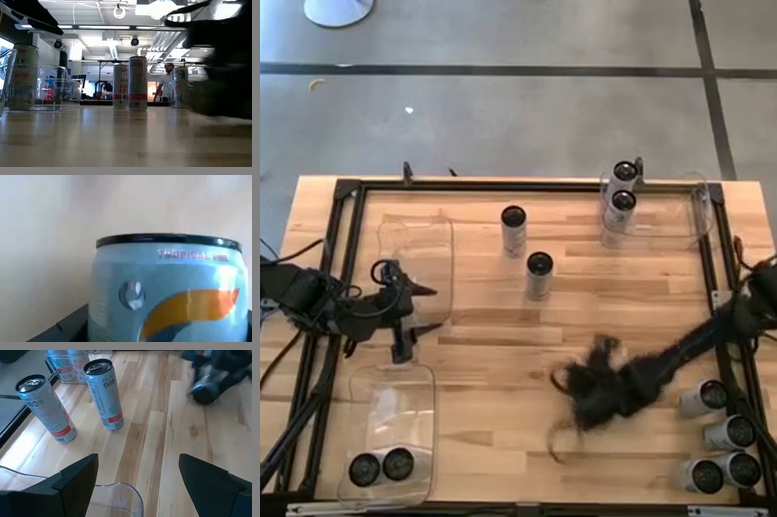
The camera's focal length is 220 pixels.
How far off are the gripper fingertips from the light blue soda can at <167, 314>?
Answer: 4.8 centimeters
